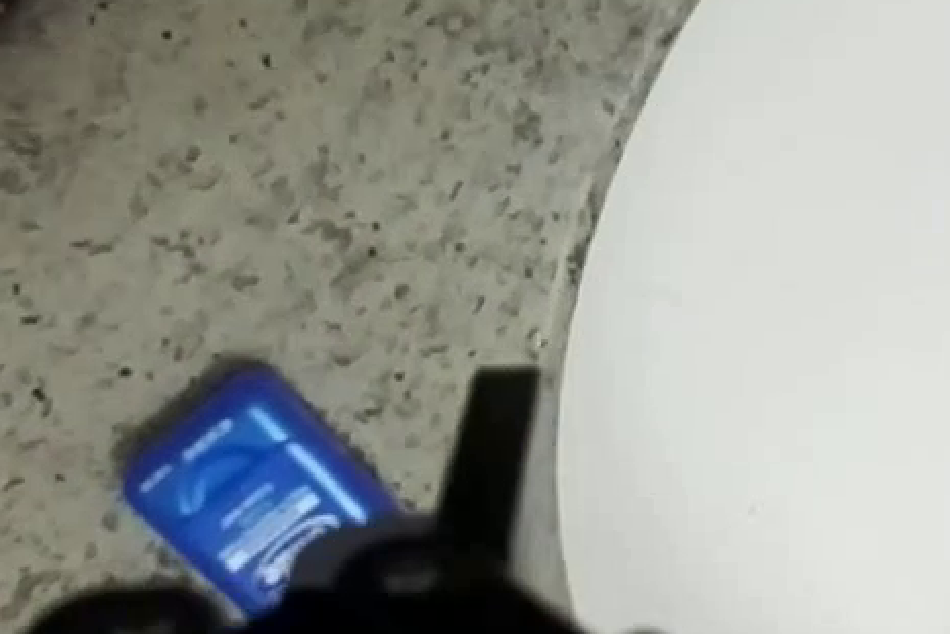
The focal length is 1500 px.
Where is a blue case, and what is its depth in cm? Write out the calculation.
Pixel: (246, 481)
Edges: (184, 558), (326, 428)
Size in the image = sqrt((326 - 184)^2 + (558 - 428)^2) = 193 px
Actual size ≈ 4.2 cm
Depth = focal length * actual size / size in the image = 1500 * 4.2 / 193 = 32.6 cm
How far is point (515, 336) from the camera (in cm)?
34.2
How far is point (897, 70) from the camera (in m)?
0.36
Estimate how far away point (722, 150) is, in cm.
36.6
